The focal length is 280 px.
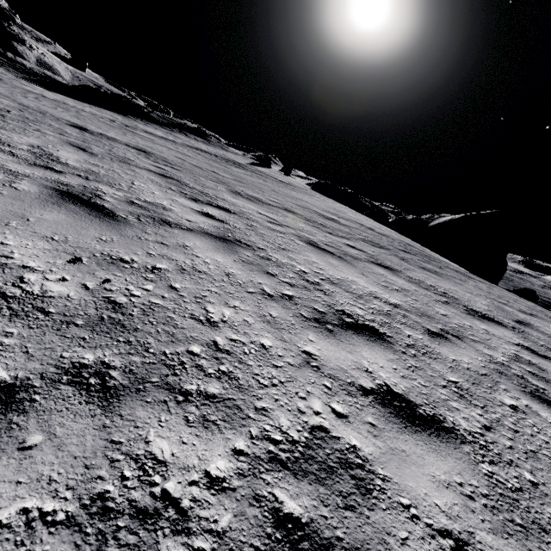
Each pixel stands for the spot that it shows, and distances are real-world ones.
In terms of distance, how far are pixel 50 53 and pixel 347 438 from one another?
2934 inches

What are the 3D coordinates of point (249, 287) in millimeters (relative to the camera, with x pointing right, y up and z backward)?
(-267, -118, -2803)

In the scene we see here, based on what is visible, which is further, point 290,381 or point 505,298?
point 505,298

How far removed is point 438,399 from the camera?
2.19 meters

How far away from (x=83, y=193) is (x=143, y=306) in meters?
2.61

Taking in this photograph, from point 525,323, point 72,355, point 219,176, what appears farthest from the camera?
point 219,176

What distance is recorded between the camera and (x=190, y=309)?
2072 millimetres

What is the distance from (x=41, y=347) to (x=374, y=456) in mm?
1774

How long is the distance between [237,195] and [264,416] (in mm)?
7666

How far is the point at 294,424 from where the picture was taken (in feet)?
4.81

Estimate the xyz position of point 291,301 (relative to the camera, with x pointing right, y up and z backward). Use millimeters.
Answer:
(165, -272, -2852)

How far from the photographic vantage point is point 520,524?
1.41 meters

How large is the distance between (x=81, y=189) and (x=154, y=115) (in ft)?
129

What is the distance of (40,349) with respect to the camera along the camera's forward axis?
132 cm

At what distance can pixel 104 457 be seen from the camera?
1018mm

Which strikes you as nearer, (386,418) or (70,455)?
(70,455)

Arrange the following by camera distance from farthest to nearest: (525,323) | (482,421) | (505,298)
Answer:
(505,298)
(525,323)
(482,421)

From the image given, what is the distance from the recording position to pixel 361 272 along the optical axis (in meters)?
5.16

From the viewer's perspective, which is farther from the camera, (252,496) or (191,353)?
(191,353)

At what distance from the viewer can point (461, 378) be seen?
2678mm

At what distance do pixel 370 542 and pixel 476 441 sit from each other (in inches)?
50.8

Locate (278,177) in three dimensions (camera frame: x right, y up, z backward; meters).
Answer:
(0.27, 8.88, -25.03)

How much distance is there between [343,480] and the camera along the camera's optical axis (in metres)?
1.27
